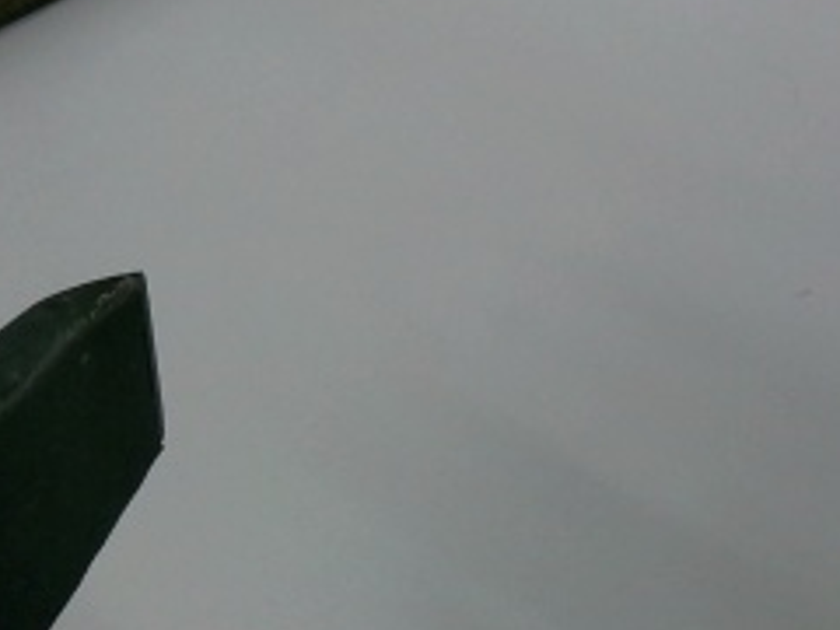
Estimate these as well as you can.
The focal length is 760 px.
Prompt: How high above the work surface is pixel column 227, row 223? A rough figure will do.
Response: 0 cm

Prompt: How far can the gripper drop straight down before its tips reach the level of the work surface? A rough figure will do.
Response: 11 cm

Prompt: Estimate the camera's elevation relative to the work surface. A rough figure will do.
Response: 20 cm

